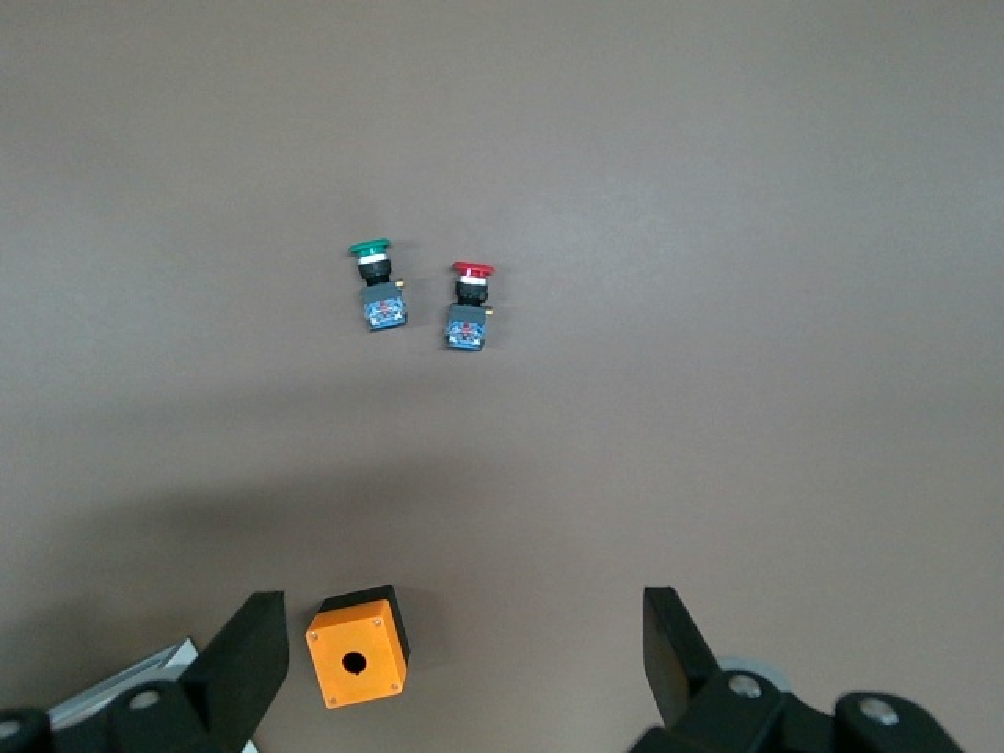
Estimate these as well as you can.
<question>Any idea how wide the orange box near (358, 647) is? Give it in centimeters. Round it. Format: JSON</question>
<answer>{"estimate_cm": 8}</answer>
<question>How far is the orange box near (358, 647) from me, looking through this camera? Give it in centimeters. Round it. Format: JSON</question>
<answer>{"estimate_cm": 55}</answer>
